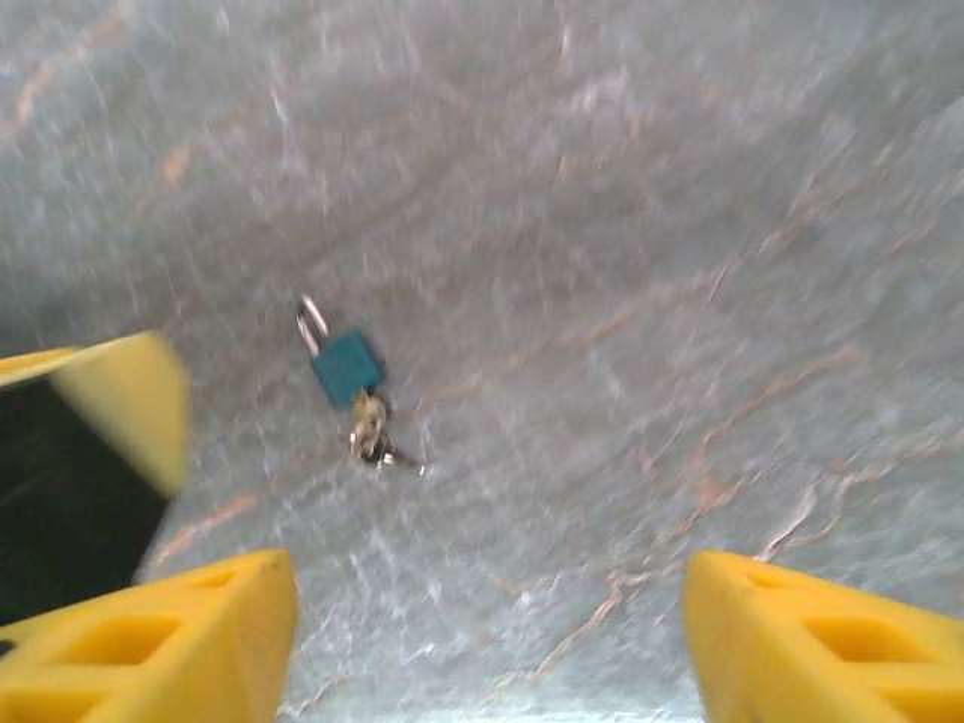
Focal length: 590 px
Operator: With 9.7 inches more along my pointing direction, would I still be short of the padlock at x=347, y=366? Yes or no? (Use 'skip' if it's out of view.)
Robot: no
Operator: Find the keys and give the pixel. (Use 'skip' if it's out of view.)
Robot: x=369, y=434
